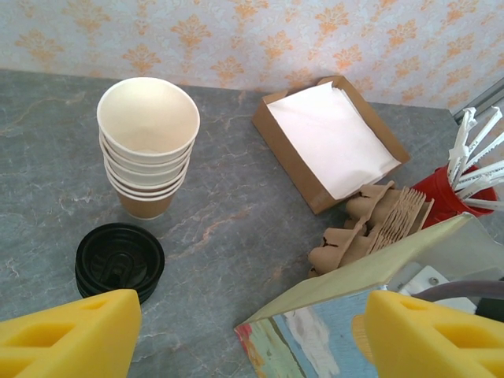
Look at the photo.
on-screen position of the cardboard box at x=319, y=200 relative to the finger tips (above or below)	above
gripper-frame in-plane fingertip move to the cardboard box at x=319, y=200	right: 10.3 centimetres, down: 15.1 centimetres
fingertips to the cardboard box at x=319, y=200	40.0 centimetres
